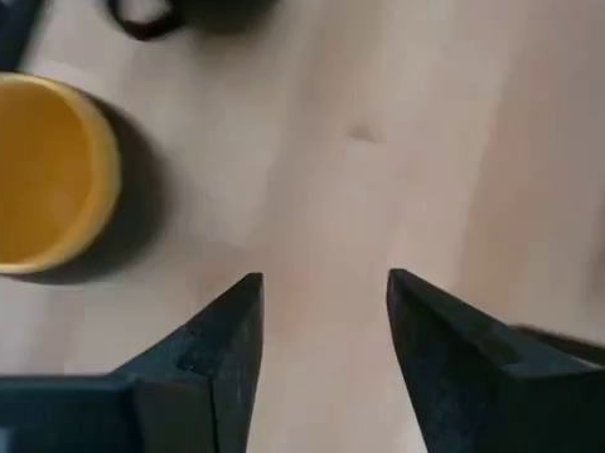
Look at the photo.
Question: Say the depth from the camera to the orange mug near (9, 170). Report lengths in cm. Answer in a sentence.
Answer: The orange mug near (9, 170) lies at roughly 17.9 centimeters from the camera.

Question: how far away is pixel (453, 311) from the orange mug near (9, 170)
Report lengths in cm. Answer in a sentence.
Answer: The Euclidean distance from the orange mug near (9, 170) to pixel (453, 311) measures 19.4 centimeters.

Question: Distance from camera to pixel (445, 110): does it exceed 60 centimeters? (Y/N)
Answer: N

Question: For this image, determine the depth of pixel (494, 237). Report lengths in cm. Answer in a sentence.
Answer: Looking through the camera, pixel (494, 237) is about 28.9 centimeters away.

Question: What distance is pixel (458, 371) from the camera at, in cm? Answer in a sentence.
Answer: The z-distance from the camera to pixel (458, 371) is 7.3 centimeters.

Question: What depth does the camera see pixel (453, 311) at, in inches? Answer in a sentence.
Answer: Pixel (453, 311) lies at roughly 3.2 inches from the camera.

